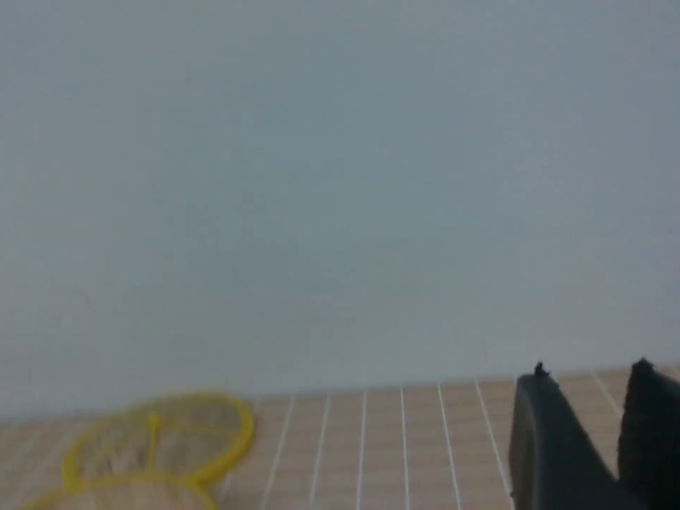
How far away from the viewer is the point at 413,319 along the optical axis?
59.4 centimetres

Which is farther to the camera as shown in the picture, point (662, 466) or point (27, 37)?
point (27, 37)

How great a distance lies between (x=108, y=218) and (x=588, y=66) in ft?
1.39

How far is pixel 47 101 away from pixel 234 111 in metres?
0.16

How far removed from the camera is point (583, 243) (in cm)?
56.0

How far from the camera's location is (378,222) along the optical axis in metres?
0.56

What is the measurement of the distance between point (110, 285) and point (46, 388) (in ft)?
0.47

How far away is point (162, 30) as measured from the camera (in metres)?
0.52

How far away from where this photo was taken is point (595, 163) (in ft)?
1.76

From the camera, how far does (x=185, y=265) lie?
0.59m

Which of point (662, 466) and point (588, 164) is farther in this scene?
point (588, 164)

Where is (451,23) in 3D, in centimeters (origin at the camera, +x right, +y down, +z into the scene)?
(8.6, -17.9, 50.2)

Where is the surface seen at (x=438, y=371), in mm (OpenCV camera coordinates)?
(94, 111, 613)

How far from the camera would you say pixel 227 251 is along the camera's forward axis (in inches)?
22.81

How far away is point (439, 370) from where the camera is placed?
612 millimetres

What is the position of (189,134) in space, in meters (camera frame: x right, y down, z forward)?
(-0.128, -0.102, 0.543)

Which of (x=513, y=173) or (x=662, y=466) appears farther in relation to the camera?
(x=513, y=173)

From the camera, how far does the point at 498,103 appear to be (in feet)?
1.71

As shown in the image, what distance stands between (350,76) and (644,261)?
0.973ft

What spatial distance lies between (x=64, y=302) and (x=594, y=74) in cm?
50.8

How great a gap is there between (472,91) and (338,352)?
0.27 m
